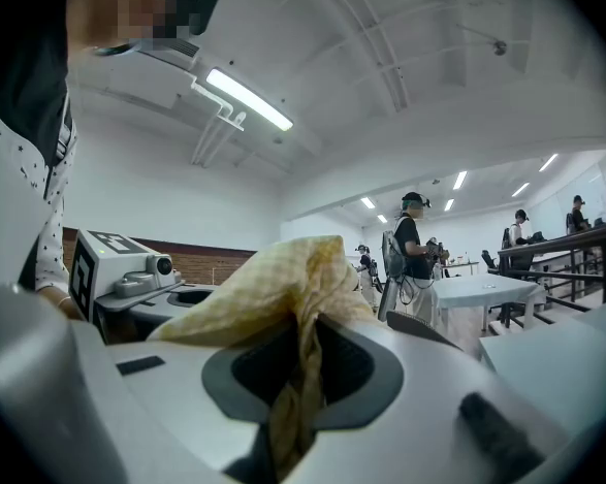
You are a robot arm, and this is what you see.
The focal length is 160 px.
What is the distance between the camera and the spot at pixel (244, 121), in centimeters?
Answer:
219.2 cm
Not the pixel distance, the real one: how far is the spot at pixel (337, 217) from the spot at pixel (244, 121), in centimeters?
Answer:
433.7 cm
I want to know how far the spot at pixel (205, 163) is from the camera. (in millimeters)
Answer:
2475 mm
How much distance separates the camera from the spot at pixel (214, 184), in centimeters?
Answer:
273.1 cm
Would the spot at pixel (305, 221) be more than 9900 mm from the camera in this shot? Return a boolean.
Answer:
false
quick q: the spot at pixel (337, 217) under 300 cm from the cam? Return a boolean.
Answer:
false
